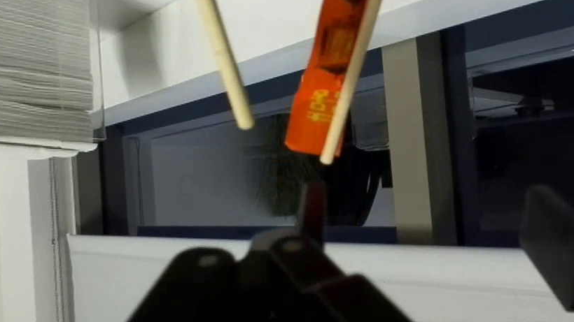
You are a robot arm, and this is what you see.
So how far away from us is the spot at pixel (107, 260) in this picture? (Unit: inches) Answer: It's about 41.1 inches away.
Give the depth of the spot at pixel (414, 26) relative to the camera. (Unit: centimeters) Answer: Maybe 48.3 centimeters.
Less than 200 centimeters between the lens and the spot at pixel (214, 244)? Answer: yes
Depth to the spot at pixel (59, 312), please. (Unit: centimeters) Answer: It's about 117.4 centimeters away.
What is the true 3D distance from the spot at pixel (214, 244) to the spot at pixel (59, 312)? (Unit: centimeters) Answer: Around 60.4 centimeters.
